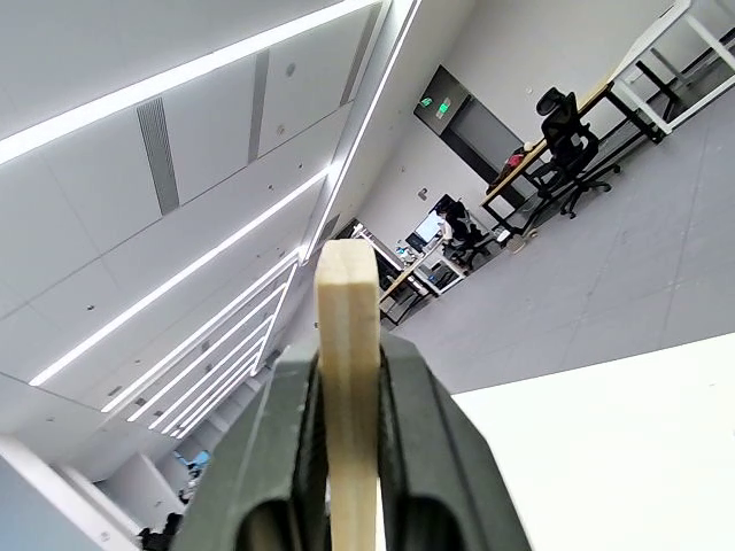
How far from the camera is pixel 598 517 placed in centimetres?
34.2

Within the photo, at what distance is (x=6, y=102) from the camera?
1346mm

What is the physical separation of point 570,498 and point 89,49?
2.179m

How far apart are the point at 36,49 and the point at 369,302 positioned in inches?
79.73

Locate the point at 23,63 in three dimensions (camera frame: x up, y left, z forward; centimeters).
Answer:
(93.5, 131.7, 130.3)

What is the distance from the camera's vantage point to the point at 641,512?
311mm

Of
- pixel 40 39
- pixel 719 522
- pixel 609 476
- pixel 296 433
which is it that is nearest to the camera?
pixel 296 433

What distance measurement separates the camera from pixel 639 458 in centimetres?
35.0

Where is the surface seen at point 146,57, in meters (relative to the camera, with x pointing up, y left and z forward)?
(1.187, 1.040, 1.668)

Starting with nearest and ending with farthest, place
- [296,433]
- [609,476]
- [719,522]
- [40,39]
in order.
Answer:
1. [296,433]
2. [719,522]
3. [609,476]
4. [40,39]

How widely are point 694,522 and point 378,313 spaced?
37.2cm

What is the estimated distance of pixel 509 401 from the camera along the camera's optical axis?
0.606 m

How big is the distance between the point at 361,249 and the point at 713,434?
15.99 inches

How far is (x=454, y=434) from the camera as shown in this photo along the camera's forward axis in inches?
2.55

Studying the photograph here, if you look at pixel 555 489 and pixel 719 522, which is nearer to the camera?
pixel 719 522

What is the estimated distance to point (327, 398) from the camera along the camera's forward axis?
8.0 centimetres

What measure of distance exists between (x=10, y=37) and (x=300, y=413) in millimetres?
1983

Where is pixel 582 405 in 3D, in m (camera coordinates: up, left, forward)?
(-0.135, -0.292, 0.462)

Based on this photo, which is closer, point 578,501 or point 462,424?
point 462,424

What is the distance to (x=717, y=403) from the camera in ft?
1.065

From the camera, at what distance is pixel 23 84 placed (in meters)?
1.350

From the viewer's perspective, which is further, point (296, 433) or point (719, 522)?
point (719, 522)
